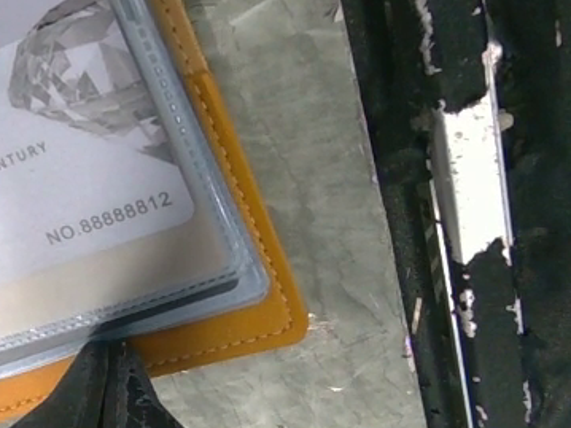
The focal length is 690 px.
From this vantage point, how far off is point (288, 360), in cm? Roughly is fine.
around 15 cm
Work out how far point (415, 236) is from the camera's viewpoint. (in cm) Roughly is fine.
around 14 cm
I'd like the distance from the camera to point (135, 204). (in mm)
around 121 mm
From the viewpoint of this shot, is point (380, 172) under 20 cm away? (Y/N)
Y
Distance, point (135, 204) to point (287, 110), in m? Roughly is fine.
around 0.03 m
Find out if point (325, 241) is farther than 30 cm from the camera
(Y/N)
N
